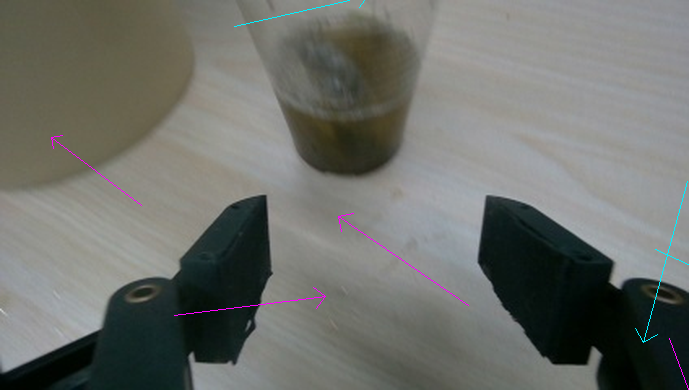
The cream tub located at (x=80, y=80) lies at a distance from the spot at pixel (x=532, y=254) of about 16.9 cm.
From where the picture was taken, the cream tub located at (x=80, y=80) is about 13.9 cm away.
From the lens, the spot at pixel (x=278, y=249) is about 13.8 cm away.
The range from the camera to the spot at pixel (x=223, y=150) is 16.3 cm.
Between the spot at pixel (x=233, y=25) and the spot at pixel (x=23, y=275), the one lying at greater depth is the spot at pixel (x=233, y=25).
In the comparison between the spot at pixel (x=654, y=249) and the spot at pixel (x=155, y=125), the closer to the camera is the spot at pixel (x=654, y=249).
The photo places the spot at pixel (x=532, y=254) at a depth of 7.6 cm.
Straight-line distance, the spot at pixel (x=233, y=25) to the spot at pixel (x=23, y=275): 16.2 cm.
